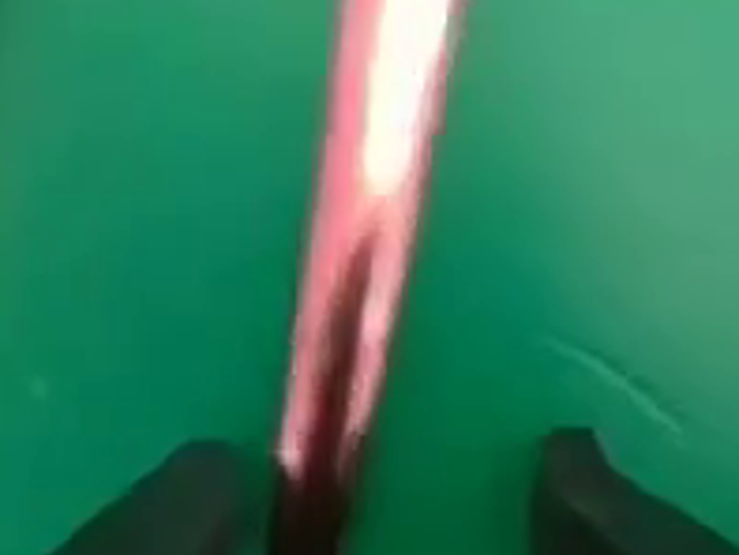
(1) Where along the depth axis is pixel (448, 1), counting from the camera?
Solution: 91 mm
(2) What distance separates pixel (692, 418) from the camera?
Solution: 95 mm
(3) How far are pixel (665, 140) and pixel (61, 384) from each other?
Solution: 50 mm
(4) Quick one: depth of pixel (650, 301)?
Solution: 94 mm
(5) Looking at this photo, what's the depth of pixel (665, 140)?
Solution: 94 mm
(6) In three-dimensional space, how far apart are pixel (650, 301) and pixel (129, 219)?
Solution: 40 mm
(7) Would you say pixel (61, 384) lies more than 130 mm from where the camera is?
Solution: No
